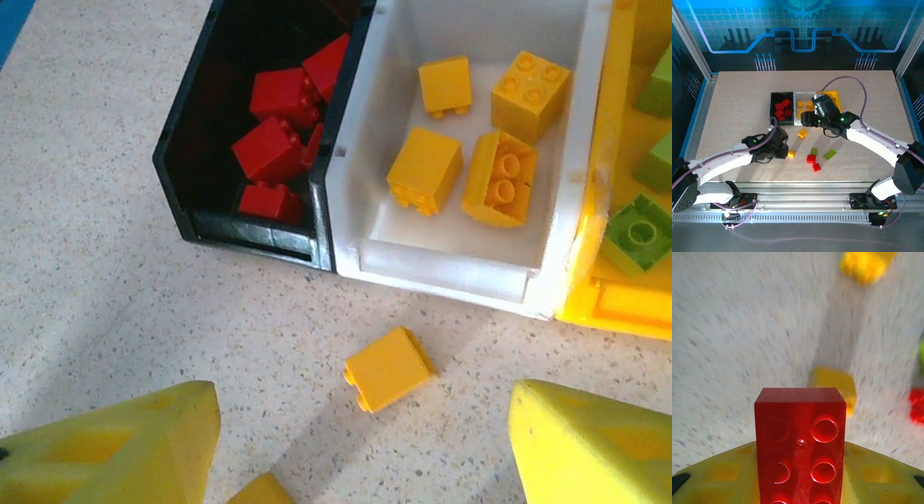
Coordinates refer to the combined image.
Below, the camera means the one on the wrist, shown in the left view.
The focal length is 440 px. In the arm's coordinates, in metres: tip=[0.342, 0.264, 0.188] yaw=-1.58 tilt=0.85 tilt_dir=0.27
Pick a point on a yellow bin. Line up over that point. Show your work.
Yellow bin: pixel (636, 305)
Going straight down, the gripper lands at: (451, 399)
Gap right in the picture ≈ 0.094 m
Gap up in the picture ≈ 0.040 m
Picture right, in the arm's axes = (cos(yaw), sin(yaw)) = (cos(-1.58), sin(-1.58)) = (-0.009, -1.000)
Picture up, in the arm's axes = (-sin(yaw), cos(yaw)) = (1.000, -0.009)
Move = gap right · picture right + gap up · picture up = 0.094 · (-0.009, -1.000) + 0.040 · (1.000, -0.009) = (0.039, -0.094) m
Goal = tip + move = (0.342, 0.264) + (0.039, -0.094) = (0.381, 0.170) m
Distance to move = √(0.039² + (-0.094)²) = 0.102 m
Already lined up (within 0.02 m)? 0.102 ≥ 0.02, so no
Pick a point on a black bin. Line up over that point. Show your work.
Black bin: pixel (188, 210)
Going straight down, the gripper lands at: (451, 399)
Gap right in the picture ≈ -0.156 m
Gap up in the picture ≈ 0.120 m
Picture right, in the arm's axes = (cos(yaw), sin(yaw)) = (cos(-1.58), sin(-1.58)) = (-0.009, -1.000)
Picture up, in the arm's axes = (-sin(yaw), cos(yaw)) = (1.000, -0.009)
Move = gap right · picture right + gap up · picture up = -0.156 · (-0.009, -1.000) + 0.120 · (1.000, -0.009) = (0.121, 0.155) m
Goal = tip + move = (0.342, 0.264) + (0.121, 0.155) = (0.463, 0.419) m
Distance to move = √(0.121² + 0.155²) = 0.197 m
Already lined up (within 0.02 m)? 0.197 ≥ 0.02, so no
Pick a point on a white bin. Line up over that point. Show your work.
White bin: pixel (465, 266)
Going straight down, the gripper lands at: (451, 399)
Gap right in the picture ≈ 0.017 m
Gap up in the picture ≈ 0.065 m
Picture right, in the arm's axes = (cos(yaw), sin(yaw)) = (cos(-1.58), sin(-1.58)) = (-0.009, -1.000)
Picture up, in the arm's axes = (-sin(yaw), cos(yaw)) = (1.000, -0.009)
Move = gap right · picture right + gap up · picture up = 0.017 · (-0.009, -1.000) + 0.065 · (1.000, -0.009) = (0.065, -0.018) m
Goal = tip + move = (0.342, 0.264) + (0.065, -0.018) = (0.407, 0.246) m
Distance to move = √(0.065² + (-0.018)²) = 0.067 m
Already lined up (within 0.02 m)? 0.067 ≥ 0.02, so no
